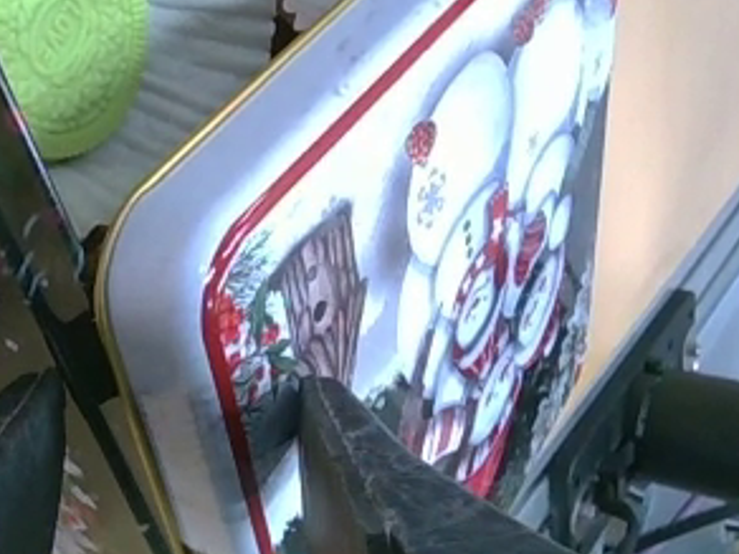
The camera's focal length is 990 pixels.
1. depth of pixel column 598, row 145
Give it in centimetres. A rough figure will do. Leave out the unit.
25
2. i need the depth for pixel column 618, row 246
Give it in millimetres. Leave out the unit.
498
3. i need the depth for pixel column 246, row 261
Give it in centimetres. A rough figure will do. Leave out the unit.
12
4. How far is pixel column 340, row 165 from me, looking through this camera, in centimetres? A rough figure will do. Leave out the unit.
14
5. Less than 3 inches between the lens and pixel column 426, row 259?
No
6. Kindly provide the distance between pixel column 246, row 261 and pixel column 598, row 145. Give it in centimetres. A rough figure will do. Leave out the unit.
15
